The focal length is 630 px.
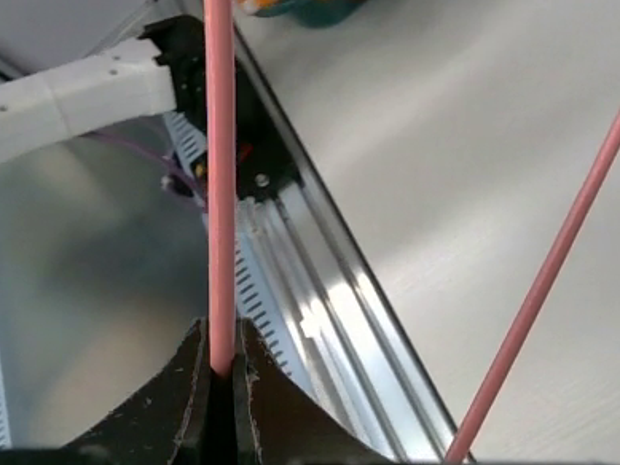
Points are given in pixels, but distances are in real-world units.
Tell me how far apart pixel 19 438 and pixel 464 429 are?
0.52 metres

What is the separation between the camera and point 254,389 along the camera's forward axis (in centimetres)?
9.8

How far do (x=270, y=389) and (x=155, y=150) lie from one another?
2.251 ft

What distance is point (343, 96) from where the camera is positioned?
63.9 cm

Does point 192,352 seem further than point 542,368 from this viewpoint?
No

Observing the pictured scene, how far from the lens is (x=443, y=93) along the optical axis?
585 millimetres

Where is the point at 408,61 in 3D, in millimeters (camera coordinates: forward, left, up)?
(615, -93, 164)

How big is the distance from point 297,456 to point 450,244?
473 millimetres

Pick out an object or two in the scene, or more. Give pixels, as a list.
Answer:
- pink wire (220,96)

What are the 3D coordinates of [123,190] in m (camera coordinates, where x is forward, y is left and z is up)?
(0.754, 0.231, 0.052)

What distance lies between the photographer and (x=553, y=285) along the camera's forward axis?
0.48 m

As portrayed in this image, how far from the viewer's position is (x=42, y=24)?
81.3cm

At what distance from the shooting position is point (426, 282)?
53.0cm

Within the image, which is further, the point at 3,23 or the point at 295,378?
the point at 3,23

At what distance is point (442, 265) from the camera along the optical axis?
0.53m

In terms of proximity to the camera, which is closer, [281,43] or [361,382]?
[361,382]

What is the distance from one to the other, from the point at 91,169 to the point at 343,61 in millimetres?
363

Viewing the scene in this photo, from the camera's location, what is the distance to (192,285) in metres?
0.65
